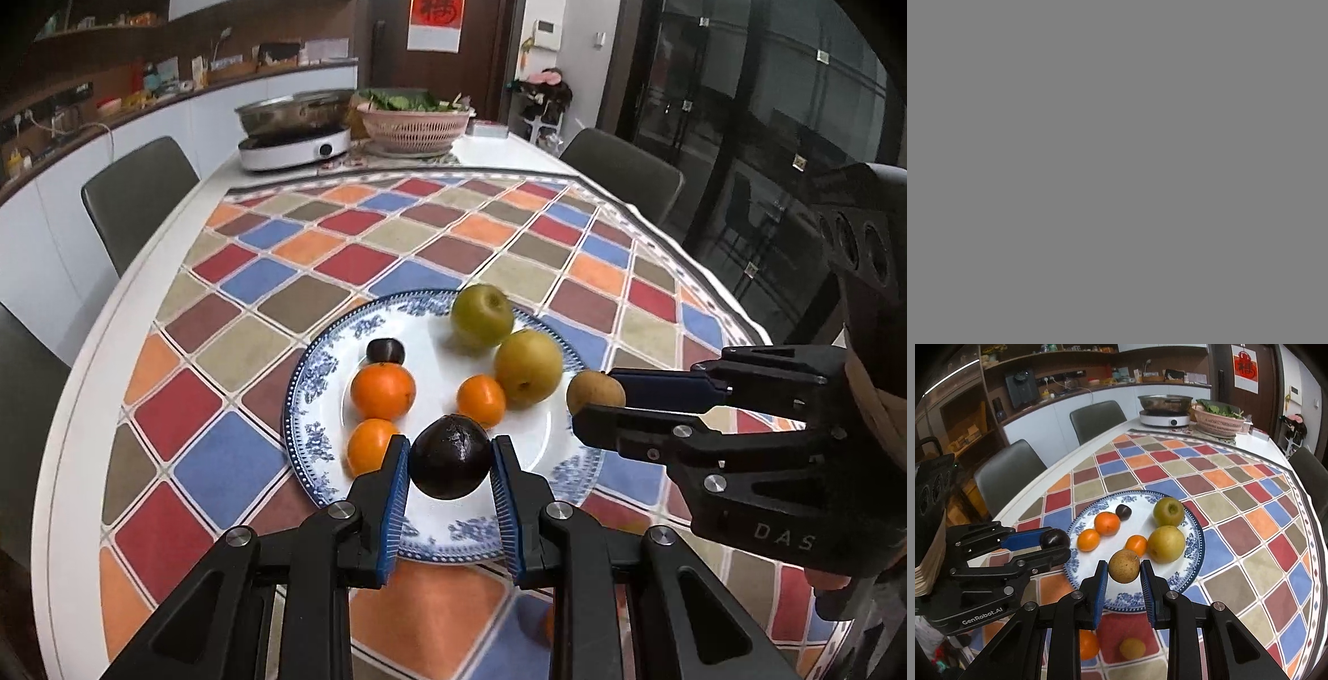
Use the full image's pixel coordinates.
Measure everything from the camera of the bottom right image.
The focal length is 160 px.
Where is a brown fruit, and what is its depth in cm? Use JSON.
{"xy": [1124, 569], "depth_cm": 11.3}
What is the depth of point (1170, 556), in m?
0.185
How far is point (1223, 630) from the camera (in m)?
0.047
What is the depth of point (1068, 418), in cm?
92.8
